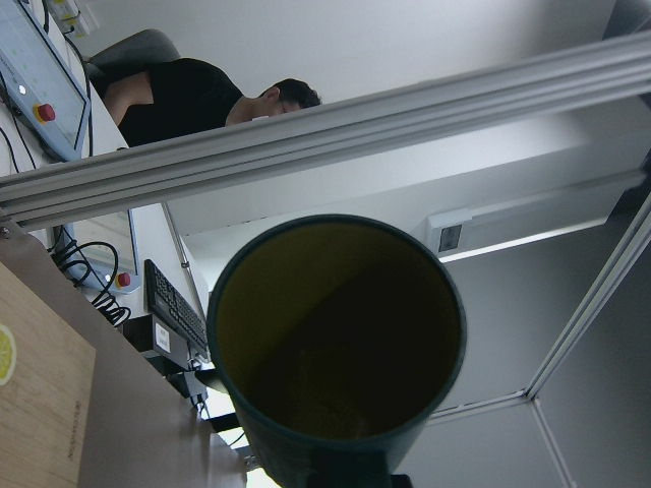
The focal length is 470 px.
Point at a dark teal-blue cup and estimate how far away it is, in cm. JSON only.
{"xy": [327, 370], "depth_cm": 19.9}
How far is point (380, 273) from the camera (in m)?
0.167
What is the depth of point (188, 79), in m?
1.575
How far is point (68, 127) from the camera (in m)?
0.913
